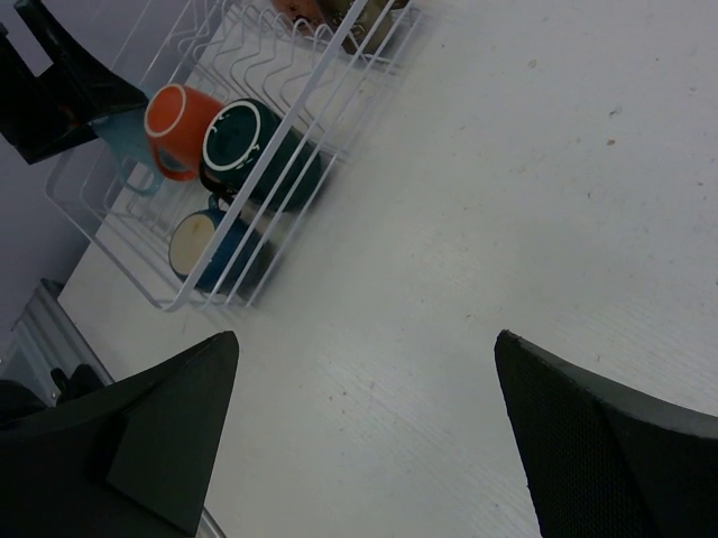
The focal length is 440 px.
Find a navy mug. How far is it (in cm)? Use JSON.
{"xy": [195, 230], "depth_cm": 42.5}
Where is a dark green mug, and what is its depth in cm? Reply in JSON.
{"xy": [240, 131], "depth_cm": 39.6}
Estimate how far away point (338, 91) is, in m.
0.497
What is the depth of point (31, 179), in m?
0.600
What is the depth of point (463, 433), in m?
0.347
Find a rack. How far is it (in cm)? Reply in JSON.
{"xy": [236, 49], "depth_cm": 60.2}
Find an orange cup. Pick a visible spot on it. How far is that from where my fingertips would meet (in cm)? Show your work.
Where the fingertips would meet: pixel (363, 329), depth ≈ 14.9 cm
Orange cup: pixel (181, 112), depth ≈ 41.2 cm
Ahead = object depth − fingertip depth = 41.2 − 14.9 = 26.3 cm
Right of the fingertips ≈ -17.4 cm
Down from the fingertips ≈ -17.2 cm
Total distance = √(ahead² + right² + down²) = √(26.3² + (-17.4)² + (-17.2)²) = 35.9 cm
